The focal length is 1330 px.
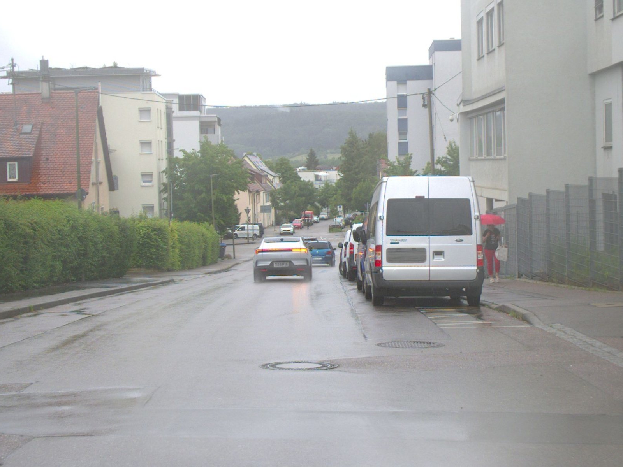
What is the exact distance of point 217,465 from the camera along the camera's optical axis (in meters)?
8.09

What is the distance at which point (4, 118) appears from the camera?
228ft

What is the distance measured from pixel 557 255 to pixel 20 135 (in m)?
42.1

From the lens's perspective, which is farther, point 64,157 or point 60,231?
point 64,157

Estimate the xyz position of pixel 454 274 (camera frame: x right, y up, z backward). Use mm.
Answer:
(2472, -703, -23106)

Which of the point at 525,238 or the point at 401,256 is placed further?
the point at 525,238

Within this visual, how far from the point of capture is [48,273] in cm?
3430

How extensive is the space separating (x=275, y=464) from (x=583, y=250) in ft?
70.3

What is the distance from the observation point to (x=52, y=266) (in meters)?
34.3

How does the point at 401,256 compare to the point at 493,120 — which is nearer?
the point at 401,256

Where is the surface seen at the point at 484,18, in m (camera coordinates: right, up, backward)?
(7.44, 9.19, -57.54)

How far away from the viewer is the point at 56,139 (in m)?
68.3

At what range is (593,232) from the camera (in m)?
27.4

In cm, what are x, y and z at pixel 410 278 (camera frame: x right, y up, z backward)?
(171, -78, -2311)

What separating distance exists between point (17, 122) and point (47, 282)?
36472 mm

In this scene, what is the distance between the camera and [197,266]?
2803 inches

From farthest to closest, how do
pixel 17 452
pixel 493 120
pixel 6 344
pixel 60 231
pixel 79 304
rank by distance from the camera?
pixel 493 120 → pixel 60 231 → pixel 79 304 → pixel 6 344 → pixel 17 452

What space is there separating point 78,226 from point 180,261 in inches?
1108

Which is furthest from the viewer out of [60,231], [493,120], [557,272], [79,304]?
[493,120]

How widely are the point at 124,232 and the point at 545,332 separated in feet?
98.0

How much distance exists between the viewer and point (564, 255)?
31.1 metres

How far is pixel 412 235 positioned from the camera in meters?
23.1

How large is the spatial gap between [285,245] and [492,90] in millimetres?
15726
